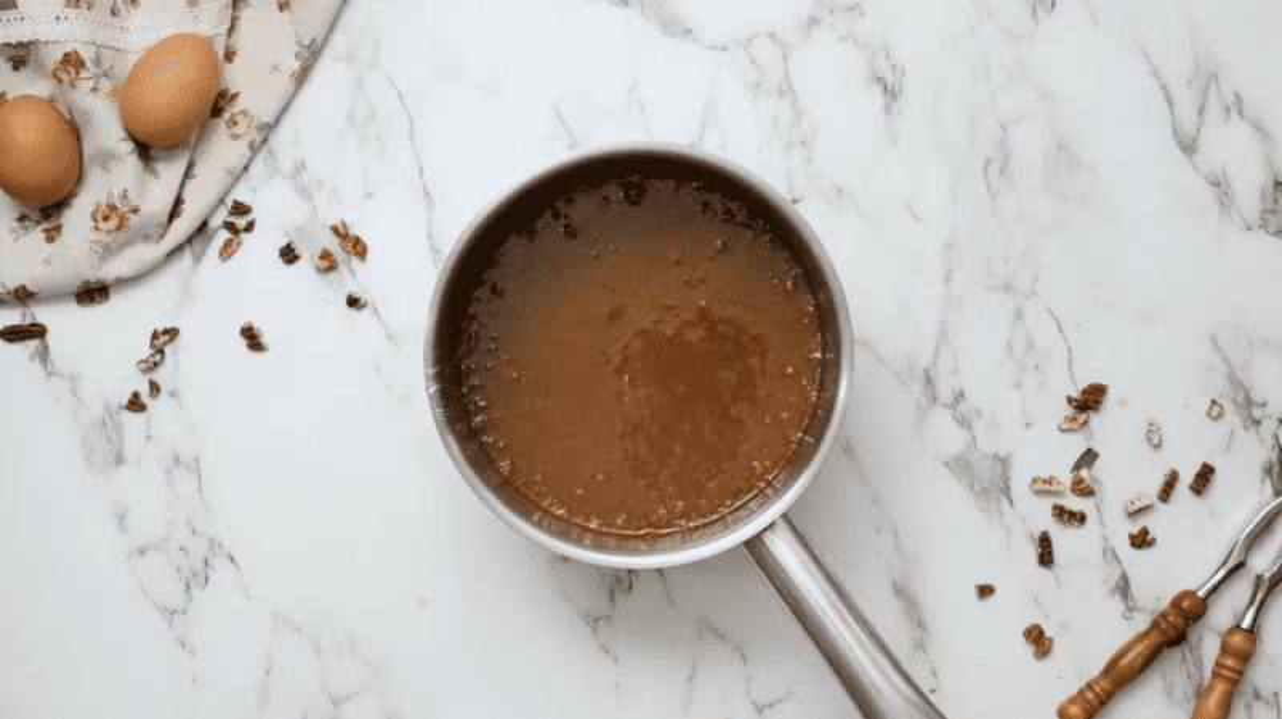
(1) Depth estimate for the saucepan rim, please.
Solution: 19.3in.
(2) How far from the camera would you say the brown sauce in pan is?
Solution: 19.5in.
(3) Is the brown egg at (170,90) more distant from the camera than 9.8in? (Y/N)
Solution: Y.
(4) How far does the camera sit from the surface at (207,135)?
Solution: 22.1in.
(5) How far away from the viewer does the surface at (643,594) sit?
Solution: 22.0in.
(6) How far back from the lens is the surface at (765,31)?
Solution: 22.3in.
(7) Could you estimate how far the surface at (787,284) is from the camera?
Solution: 19.7in.
(8) For the log: distance between the brown egg at (170,90) and the saucepan rim at (670,551)?
Solution: 12.6in.
